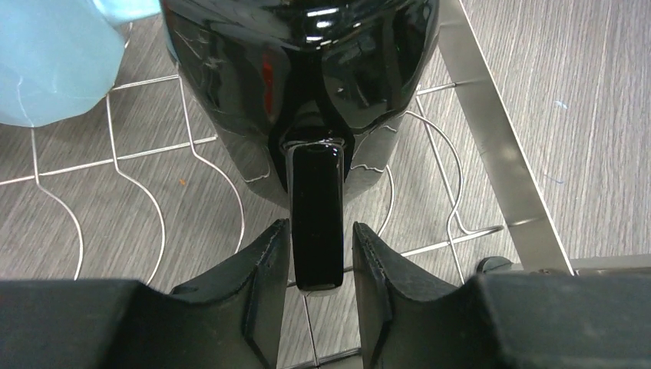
distance camera to the point at [332, 317]	19.9cm
distance the point at [213, 99] to the point at [332, 317]	15.5cm
more distant of the point at [229, 41] / the point at [512, 30]	the point at [512, 30]
far object the point at [213, 99] vs the point at [117, 147]	the point at [117, 147]
Distance (the point at [512, 30], the point at [117, 147])	30.2cm
est. distance the point at [327, 103] to the point at [229, 41]	2.7cm
